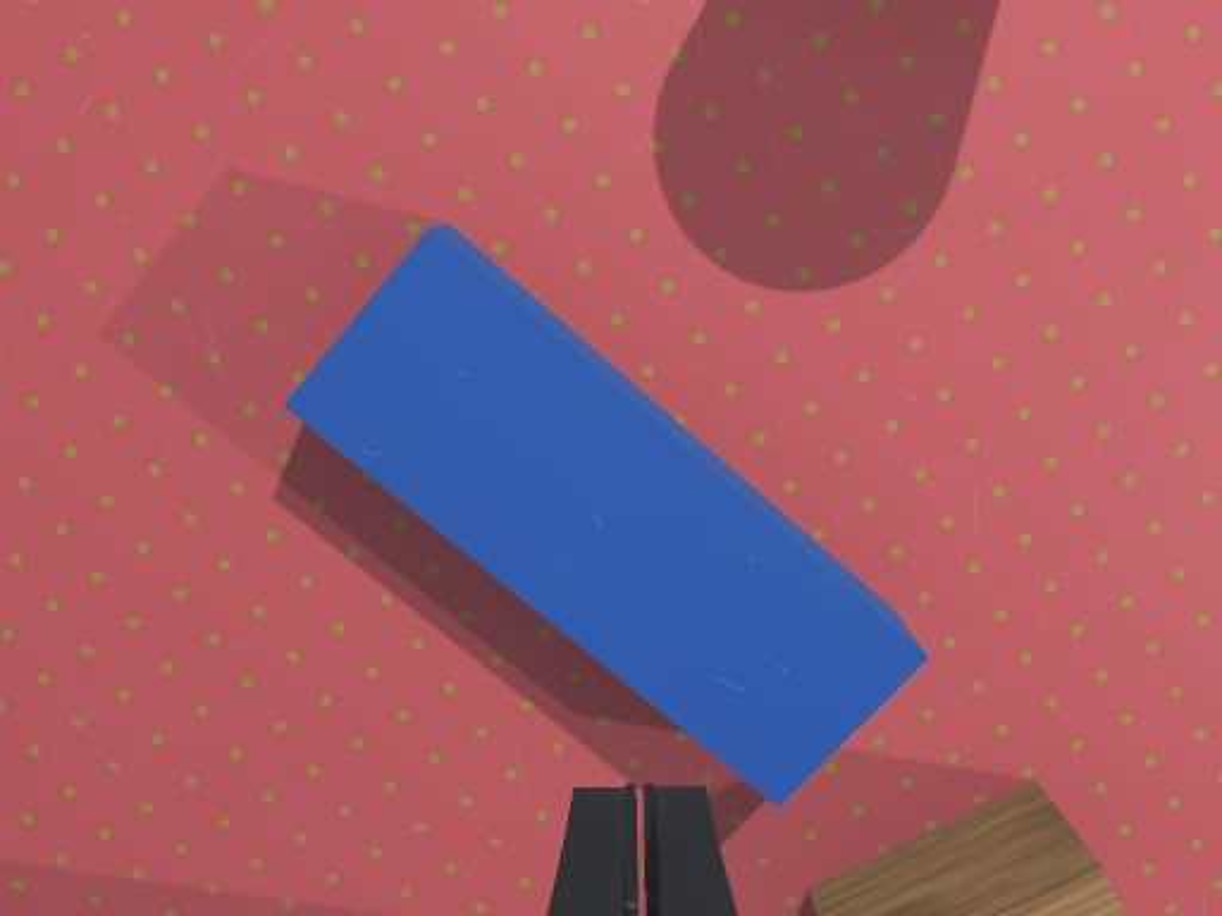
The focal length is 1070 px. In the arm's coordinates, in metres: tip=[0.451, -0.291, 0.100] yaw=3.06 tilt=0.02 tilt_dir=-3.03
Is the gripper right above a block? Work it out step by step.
Block: at (605, 514)
Where the gripper would land: (620, 498)
Gap right in the picture ≈ -0.004 m
Gap up in the picture ≈ -0.004 m
Picture right, in the arm's axes = (cos(yaw), sin(yaw)) = (cos(3.06), sin(3.06)) = (-0.997, 0.082)
Picture up, in the arm's axes = (-sin(yaw), cos(yaw)) = (-0.082, -0.997)
Move = gap right × picture right + gap up × picture up = -0.004 × (-0.997, 0.082) + (-0.004) × (-0.082, -0.997) = (0.004, 0.004) m
Goal = tip + move = (0.451, -0.291) + (0.004, 0.004) = (0.455, -0.287) m
Length of the move = √(0.004² + 0.004²) = 0.006 m
Lined up (within 0.02 m)? 0.006 < 0.02, so yes
